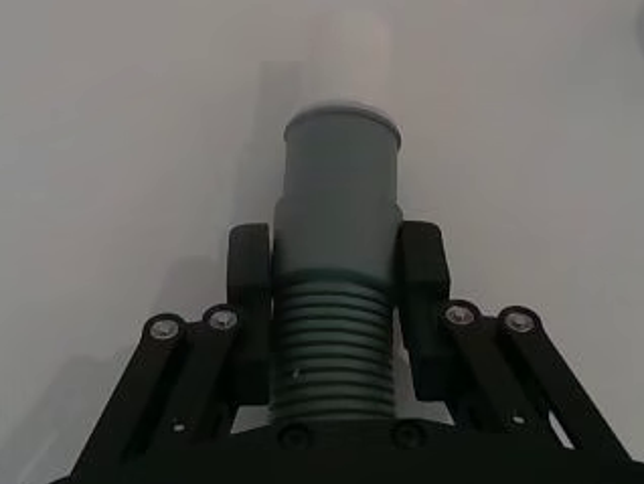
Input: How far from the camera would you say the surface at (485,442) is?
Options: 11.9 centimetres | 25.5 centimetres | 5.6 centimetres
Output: 11.9 centimetres
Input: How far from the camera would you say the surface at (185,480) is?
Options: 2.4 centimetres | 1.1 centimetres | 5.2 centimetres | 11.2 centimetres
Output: 11.2 centimetres
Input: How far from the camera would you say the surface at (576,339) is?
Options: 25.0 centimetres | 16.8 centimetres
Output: 16.8 centimetres
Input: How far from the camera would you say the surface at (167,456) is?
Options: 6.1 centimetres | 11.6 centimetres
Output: 11.6 centimetres
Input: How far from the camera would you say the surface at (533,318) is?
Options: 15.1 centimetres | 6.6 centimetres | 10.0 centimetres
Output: 15.1 centimetres
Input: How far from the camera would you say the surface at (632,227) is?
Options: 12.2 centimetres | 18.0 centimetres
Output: 18.0 centimetres
